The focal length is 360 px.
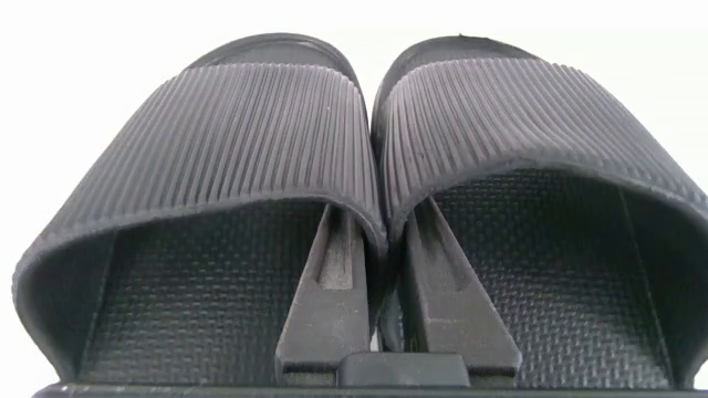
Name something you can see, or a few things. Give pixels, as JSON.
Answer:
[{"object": "black slippers", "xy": [254, 145]}]

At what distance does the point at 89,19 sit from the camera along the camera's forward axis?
0.982 feet

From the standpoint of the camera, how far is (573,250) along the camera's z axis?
0.374 feet

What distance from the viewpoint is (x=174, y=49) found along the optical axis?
0.309 meters

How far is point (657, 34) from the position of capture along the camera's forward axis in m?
0.250

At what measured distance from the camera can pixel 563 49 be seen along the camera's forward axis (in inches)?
10.57

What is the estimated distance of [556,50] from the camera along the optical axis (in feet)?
0.886

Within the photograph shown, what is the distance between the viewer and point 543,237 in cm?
11.6
